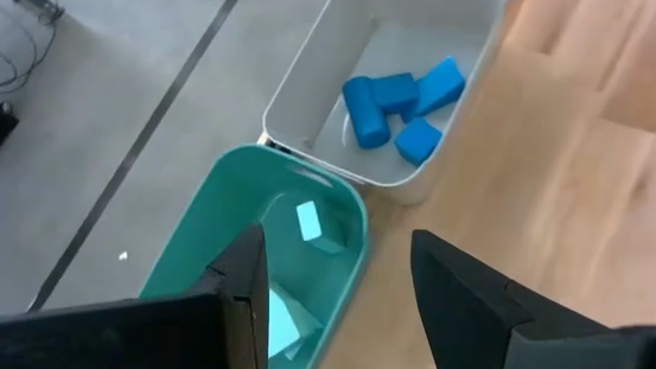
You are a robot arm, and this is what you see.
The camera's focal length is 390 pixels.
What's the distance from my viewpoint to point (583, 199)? 0.285 m
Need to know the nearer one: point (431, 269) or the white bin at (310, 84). Point (431, 269)
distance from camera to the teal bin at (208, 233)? 0.338 m
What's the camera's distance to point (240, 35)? 1.762 m
